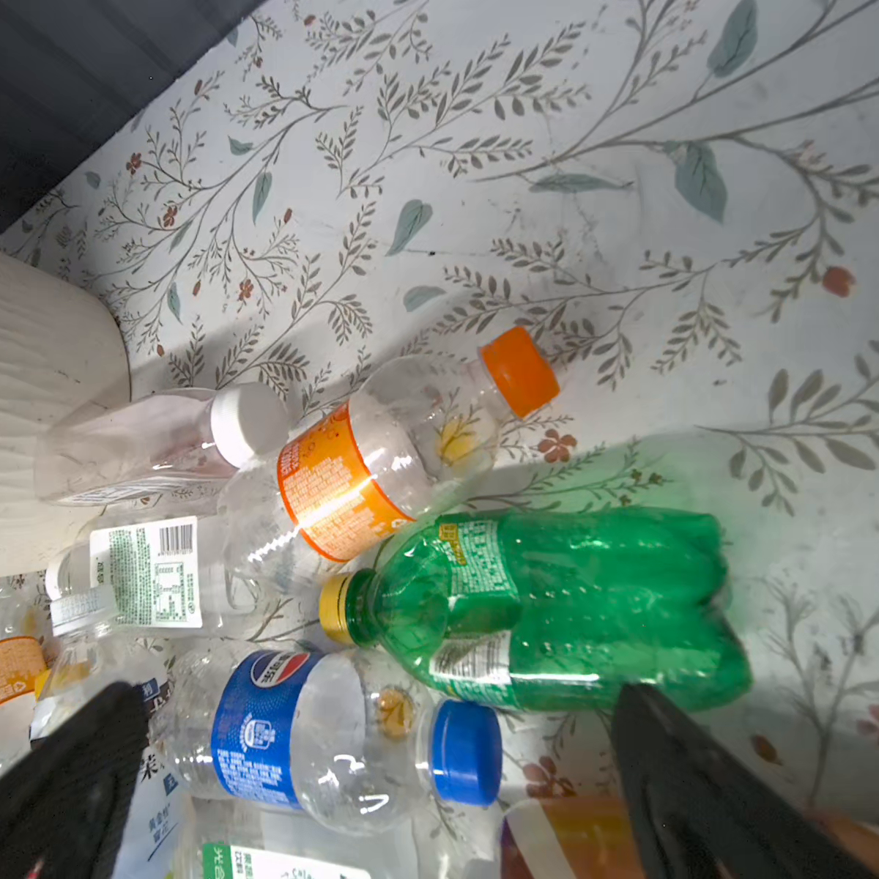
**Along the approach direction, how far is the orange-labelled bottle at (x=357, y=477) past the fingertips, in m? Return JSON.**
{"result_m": 0.107}

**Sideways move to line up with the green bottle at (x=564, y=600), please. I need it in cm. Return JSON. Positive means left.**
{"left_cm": -6.1}

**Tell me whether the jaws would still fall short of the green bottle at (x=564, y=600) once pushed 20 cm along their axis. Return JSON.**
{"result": false}

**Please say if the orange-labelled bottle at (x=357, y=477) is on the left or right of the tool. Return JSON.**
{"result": "left"}

